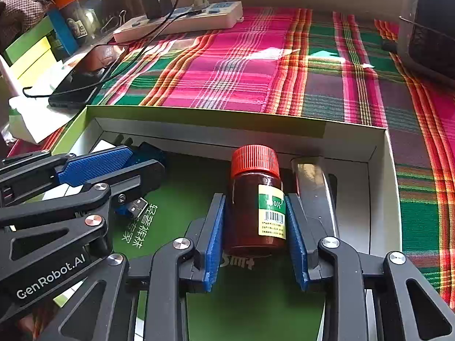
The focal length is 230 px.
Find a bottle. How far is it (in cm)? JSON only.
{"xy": [255, 199], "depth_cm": 10.0}
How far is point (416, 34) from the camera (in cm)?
17.7
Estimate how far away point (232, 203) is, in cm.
10.7
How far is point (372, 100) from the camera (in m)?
0.185
